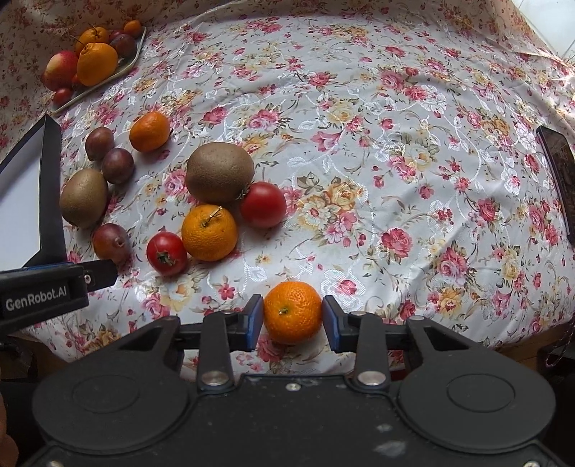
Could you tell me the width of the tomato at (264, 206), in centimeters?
3.2
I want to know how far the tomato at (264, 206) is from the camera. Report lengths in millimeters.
185
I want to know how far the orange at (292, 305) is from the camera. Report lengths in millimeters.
135
